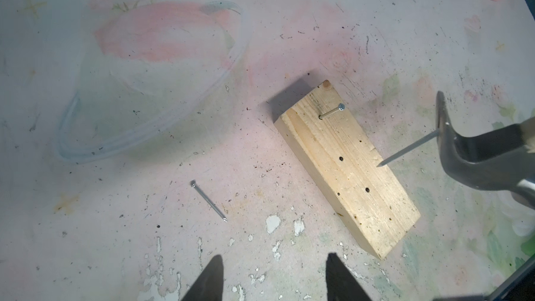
Is the standing nail seen at <332, 110> on the left or right of the gripper as seen in the photo?
Answer: The answer is right.
Let me know the depth of the loose nail seen at <208, 201>.
Answer: I'd say 24.1 centimeters.
How far forward along the tool axis does the standing nail seen at <332, 110> sit relative to the gripper's fingertips?
Answer: 16.8 centimeters more.
In the gripper frame, how far must I translate up or down so I'm aligned with the standing nail seen at <332, 110>?
Answer: Nudge it 1.3 centimeters up.
